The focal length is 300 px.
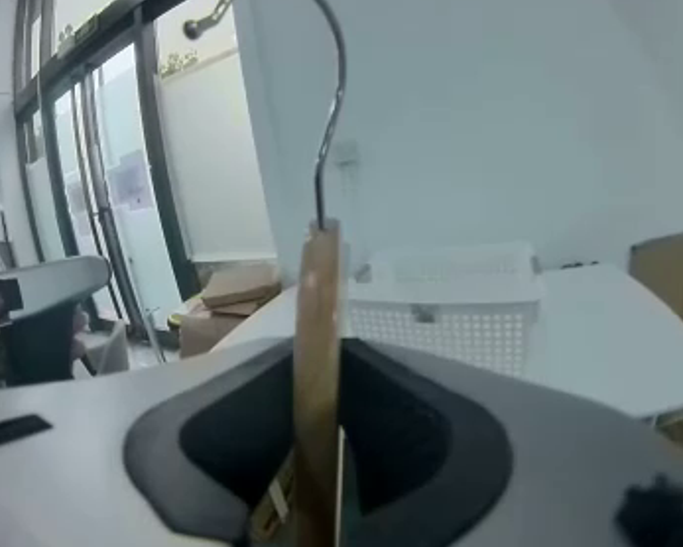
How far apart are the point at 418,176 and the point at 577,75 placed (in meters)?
0.711

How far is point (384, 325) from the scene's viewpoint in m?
0.542

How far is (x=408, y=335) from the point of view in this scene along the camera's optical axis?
52.4 cm

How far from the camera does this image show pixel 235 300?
46.52 inches

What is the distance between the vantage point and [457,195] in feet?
3.355

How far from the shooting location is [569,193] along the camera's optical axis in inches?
35.95

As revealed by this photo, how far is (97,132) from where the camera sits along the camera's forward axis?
175.0 cm

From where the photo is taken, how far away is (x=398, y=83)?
0.914 m

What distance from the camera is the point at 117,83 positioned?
1.550 m

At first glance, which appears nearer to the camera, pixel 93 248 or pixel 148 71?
pixel 148 71

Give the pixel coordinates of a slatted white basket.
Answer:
(455, 292)

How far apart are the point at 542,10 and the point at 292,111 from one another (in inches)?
41.35

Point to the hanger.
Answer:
(315, 374)

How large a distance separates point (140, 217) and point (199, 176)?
651 millimetres

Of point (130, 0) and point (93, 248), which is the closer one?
point (130, 0)

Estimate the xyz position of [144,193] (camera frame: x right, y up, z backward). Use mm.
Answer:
(-1390, 495, -1797)

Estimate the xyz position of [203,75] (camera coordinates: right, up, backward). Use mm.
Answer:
(-849, 1155, -1415)

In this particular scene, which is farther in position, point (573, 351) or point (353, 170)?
point (353, 170)

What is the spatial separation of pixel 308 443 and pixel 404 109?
1090mm
